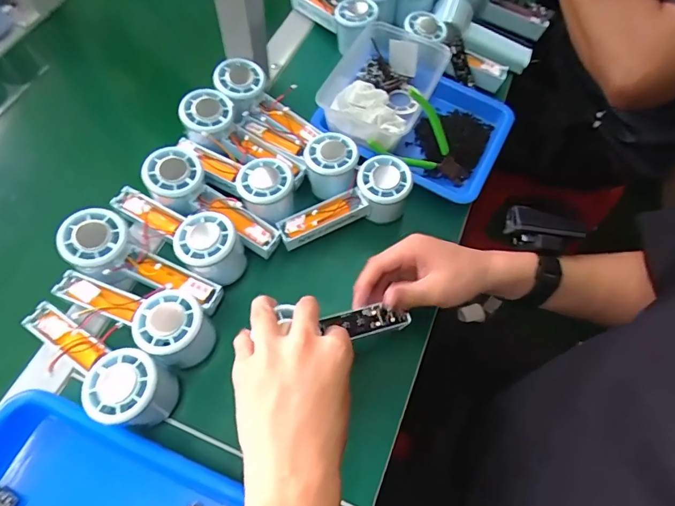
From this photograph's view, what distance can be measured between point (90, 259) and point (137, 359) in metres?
0.108

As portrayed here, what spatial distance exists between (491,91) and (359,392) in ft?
1.451

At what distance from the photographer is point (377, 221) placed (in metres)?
0.475

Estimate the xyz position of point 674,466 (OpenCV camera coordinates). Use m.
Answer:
(0.151, 0.096, 0.188)

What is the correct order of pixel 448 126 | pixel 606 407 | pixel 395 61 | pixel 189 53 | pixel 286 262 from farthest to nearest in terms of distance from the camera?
pixel 189 53 → pixel 395 61 → pixel 448 126 → pixel 286 262 → pixel 606 407

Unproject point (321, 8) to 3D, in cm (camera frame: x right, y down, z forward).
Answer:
(-2.3, -35.0, 59.6)

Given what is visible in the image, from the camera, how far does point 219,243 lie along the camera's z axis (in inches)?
15.46

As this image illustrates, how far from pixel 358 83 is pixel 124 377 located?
1.366ft

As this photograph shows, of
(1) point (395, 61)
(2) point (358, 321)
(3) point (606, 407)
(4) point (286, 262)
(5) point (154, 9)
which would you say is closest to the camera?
(3) point (606, 407)

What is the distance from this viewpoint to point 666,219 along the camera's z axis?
0.397 meters

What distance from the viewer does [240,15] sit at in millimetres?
461

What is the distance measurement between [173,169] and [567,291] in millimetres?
410

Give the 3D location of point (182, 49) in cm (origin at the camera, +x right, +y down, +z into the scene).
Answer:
(-43.4, -56.9, 116.7)

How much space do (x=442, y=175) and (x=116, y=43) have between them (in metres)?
1.057

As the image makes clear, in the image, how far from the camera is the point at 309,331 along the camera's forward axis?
0.938 feet

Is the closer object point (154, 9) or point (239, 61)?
point (239, 61)

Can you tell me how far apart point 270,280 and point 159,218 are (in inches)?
5.20

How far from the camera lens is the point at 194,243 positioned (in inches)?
15.42

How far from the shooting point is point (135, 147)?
963mm

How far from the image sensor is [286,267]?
47.1 centimetres

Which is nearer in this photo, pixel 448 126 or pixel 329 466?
pixel 329 466

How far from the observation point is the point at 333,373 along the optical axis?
0.881 feet

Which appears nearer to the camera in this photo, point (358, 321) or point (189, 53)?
point (358, 321)
